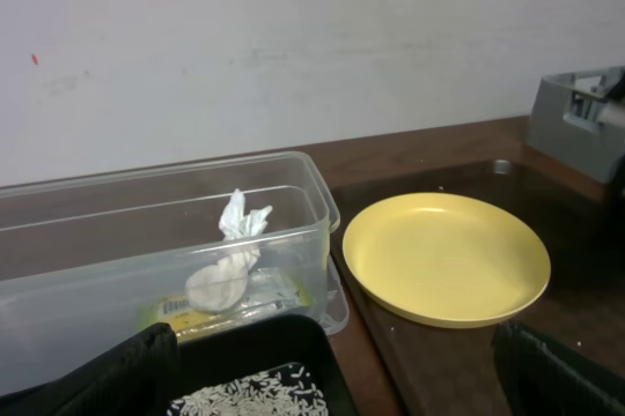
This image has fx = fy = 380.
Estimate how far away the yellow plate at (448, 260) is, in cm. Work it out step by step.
Physical size ~ 17.9 cm
Edge pixels: (346, 260), (549, 260)
Apparent size = 549 - 346 = 203 px
Depth = focal length * physical size / apparent size = 380 * 17.9 / 203 = 33.5 cm
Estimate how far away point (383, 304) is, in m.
0.310
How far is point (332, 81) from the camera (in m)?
0.574
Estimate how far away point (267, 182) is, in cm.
34.9
